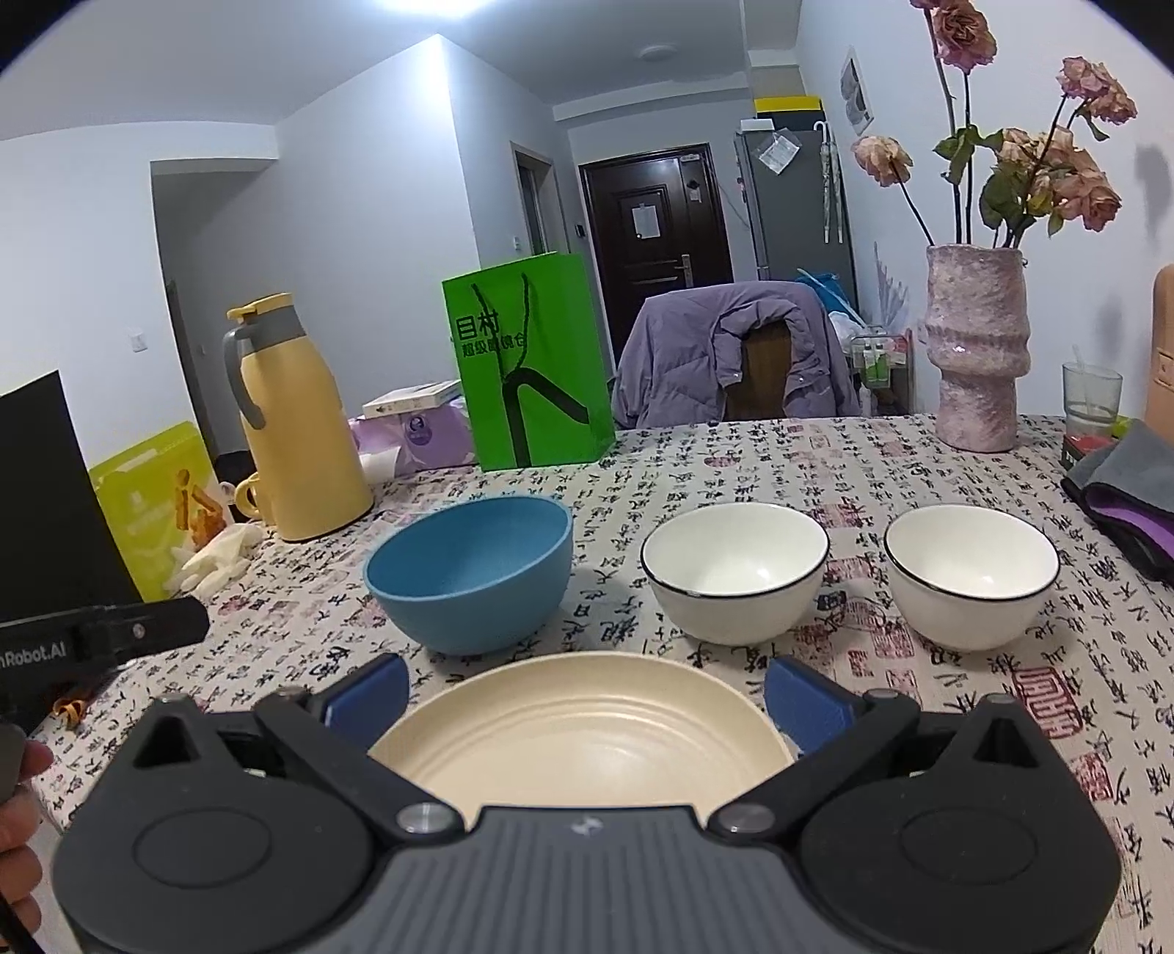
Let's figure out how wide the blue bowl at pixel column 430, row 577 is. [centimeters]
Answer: Around 12.9 cm
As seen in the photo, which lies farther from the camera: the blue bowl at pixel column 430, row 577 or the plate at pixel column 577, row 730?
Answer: The blue bowl
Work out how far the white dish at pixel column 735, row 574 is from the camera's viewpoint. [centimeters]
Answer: Around 37.3 cm
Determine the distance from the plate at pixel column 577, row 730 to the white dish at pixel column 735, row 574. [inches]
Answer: Around 6.5 in
